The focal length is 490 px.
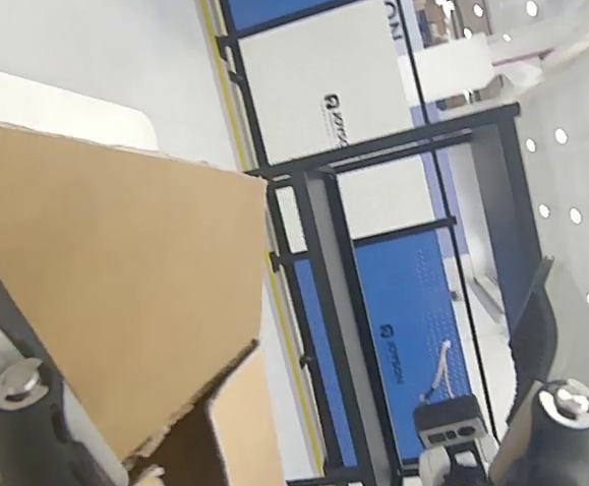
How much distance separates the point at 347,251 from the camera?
1.162 m

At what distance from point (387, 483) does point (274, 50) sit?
8.760 ft

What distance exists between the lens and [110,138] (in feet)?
1.736

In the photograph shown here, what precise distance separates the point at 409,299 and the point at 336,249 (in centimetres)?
209.5

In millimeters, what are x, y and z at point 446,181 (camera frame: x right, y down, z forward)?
(928, -376, 2958)

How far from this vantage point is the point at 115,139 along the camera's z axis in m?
0.541

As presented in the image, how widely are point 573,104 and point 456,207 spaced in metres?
3.826

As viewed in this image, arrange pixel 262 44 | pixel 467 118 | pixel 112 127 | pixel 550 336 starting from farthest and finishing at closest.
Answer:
pixel 262 44
pixel 467 118
pixel 112 127
pixel 550 336

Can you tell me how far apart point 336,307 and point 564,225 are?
6204mm

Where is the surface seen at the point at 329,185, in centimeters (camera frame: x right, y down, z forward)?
(7.8, -12.8, 109.2)

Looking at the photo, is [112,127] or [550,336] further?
[112,127]

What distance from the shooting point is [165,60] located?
230.0cm

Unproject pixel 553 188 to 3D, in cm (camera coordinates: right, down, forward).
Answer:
(332.4, -69.7, 610.8)

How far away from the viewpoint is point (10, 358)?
88mm

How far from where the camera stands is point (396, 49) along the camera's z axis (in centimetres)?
290.1

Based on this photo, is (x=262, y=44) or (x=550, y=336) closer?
(x=550, y=336)

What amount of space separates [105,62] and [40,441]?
1.945m

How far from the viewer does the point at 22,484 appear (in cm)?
7.3

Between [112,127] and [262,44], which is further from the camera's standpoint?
[262,44]

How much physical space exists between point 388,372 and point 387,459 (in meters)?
2.073

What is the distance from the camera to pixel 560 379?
0.264 feet

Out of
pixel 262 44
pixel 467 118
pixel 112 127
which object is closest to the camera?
pixel 112 127

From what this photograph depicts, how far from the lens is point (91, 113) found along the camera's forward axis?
1.634 ft
